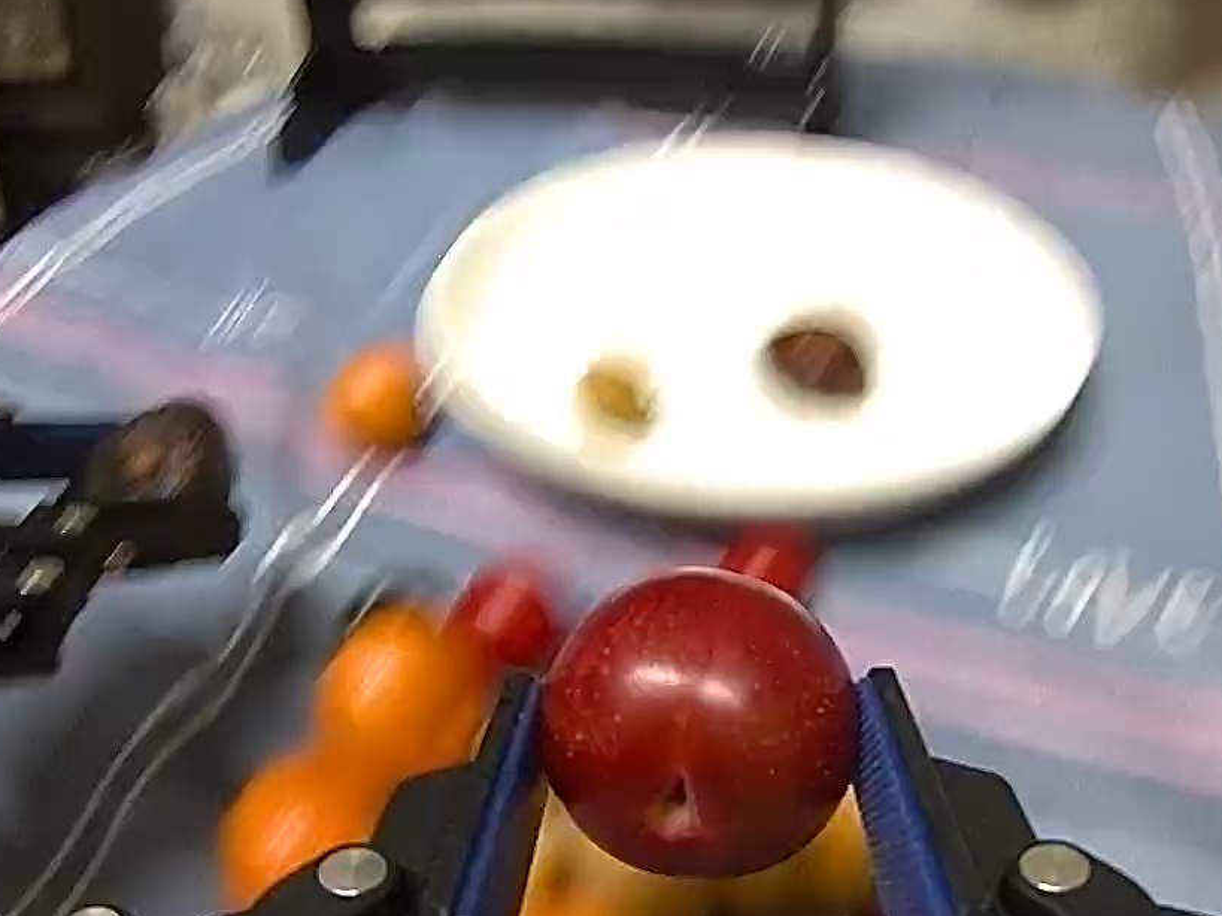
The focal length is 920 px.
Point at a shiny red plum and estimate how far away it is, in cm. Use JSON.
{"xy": [699, 722], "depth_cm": 10.6}
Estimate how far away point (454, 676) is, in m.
0.21
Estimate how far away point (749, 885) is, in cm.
18.2
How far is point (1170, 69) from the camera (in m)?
0.95
